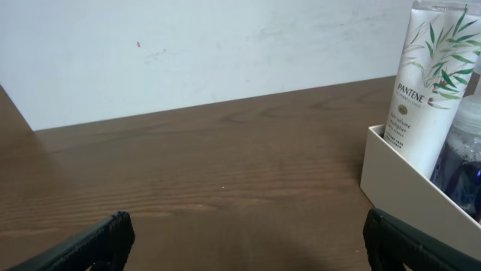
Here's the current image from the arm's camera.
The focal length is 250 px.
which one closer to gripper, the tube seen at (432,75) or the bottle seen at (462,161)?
tube
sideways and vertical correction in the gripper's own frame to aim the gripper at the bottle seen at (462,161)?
right 194 mm and down 41 mm
